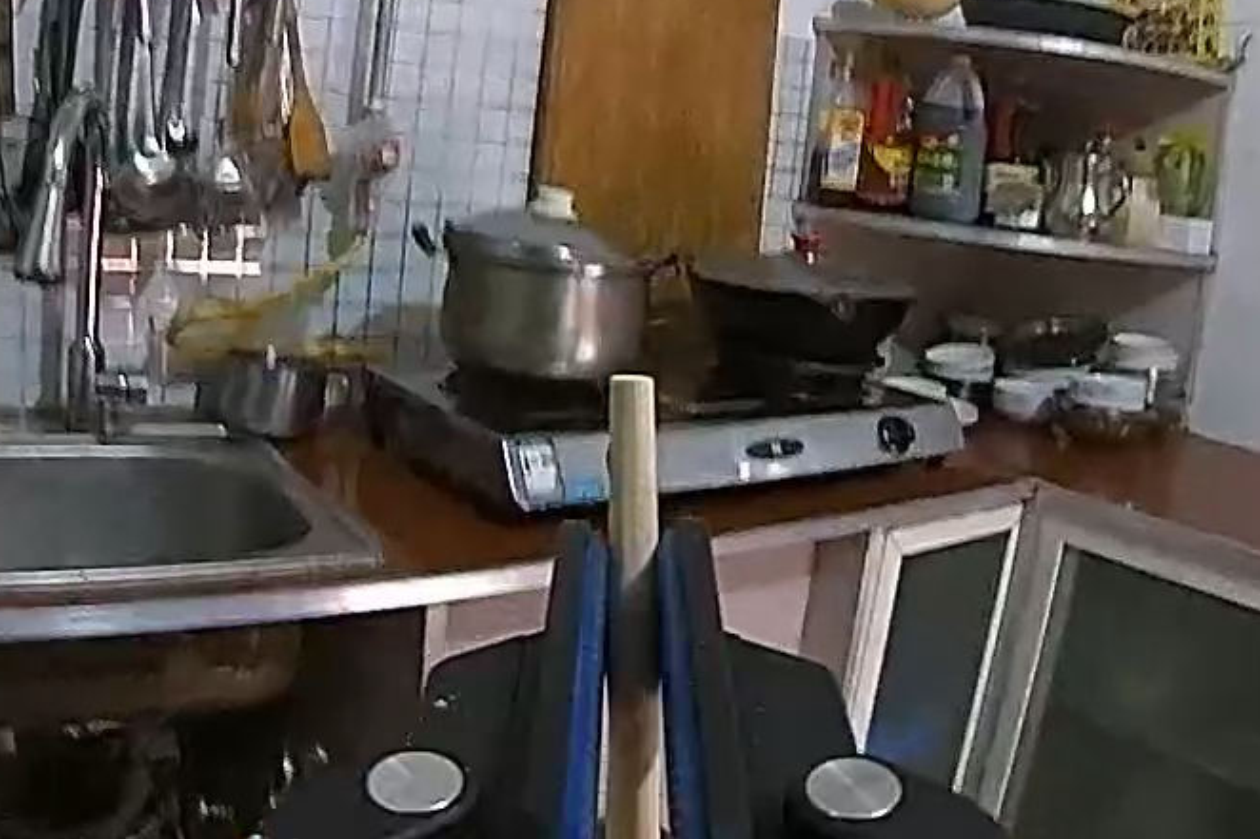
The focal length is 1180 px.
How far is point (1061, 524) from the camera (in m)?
1.505
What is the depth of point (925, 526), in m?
1.428
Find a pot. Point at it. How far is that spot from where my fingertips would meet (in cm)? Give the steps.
Where the fingertips would meet: pixel (625, 577), depth ≈ 13.1 cm
Pot: pixel (549, 299), depth ≈ 126.9 cm
Forward = object depth - fingertip depth = 126.9 - 13.1 = 113.8 cm
Right of the fingertips ≈ -8.5 cm
Down from the fingertips ≈ -0.3 cm
Distance = √(forward² + right² + down²) = √(113.8² + (-8.5)² + (-0.3)²) = 114.1 cm
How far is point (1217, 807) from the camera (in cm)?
128.5
